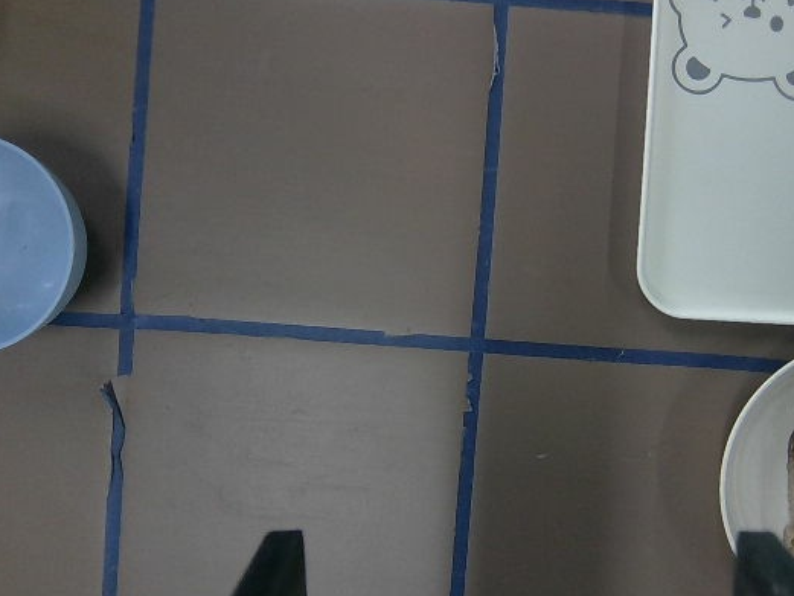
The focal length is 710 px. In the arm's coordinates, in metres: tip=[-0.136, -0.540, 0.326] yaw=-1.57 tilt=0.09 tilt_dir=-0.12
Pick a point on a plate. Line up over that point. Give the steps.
Plate: at (755, 456)
Spot straight below the gripper: (473, 369)
Error right in the image ≈ 0.195 m
Error up in the image ≈ -0.061 m
Image right, in the arm's axes = (cos(yaw), sin(yaw)) = (cos(-1.57), sin(-1.57)) = (0.001, -1.000)
Image up, in the arm's axes = (-sin(yaw), cos(yaw)) = (1.000, 0.001)
Move = error right * image right + error up * image up = 0.195 * (0.001, -1.000) + (-0.061) * (1.000, 0.001) = (-0.061, -0.195) m
New position = tip + move = (-0.136, -0.540) + (-0.061, -0.195) = (-0.197, -0.735) m
Distance to move = sqrt((-0.061)^2 + (-0.195)^2) = 0.204 m
Lined up already (within 0.02 m)? 0.204 >= 0.02, so no
